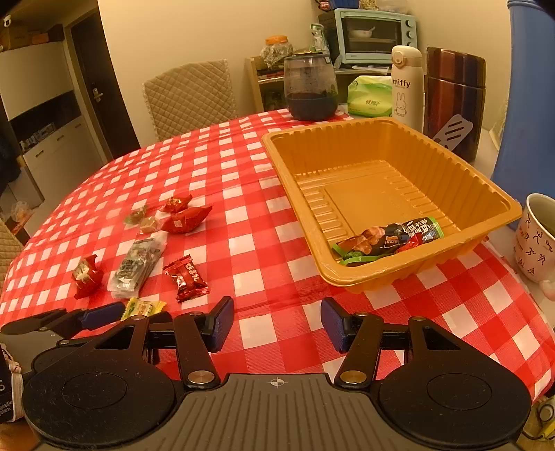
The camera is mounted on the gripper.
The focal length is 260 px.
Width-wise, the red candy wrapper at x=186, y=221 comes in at 0.027 metres.
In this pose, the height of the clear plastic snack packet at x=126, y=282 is 0.020 metres.
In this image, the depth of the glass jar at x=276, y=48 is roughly 0.999 metres.
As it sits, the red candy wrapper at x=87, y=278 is 0.029 metres tall.
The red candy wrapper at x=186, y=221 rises 0.027 metres from the work surface.
